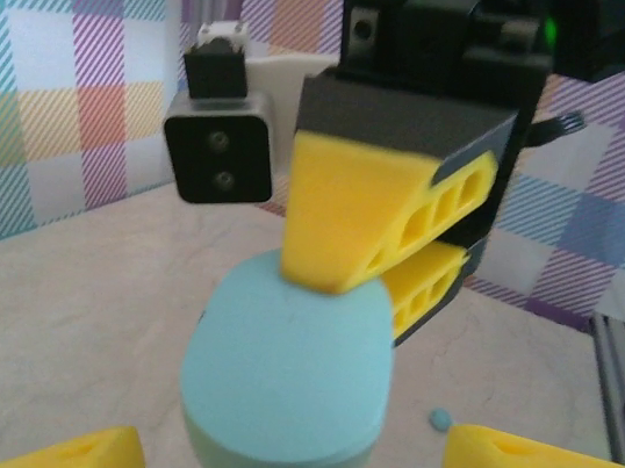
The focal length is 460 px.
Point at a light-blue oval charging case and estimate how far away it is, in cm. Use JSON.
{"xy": [287, 371], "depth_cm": 8.3}
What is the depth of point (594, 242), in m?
0.650
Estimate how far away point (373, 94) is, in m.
0.121
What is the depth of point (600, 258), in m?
0.655
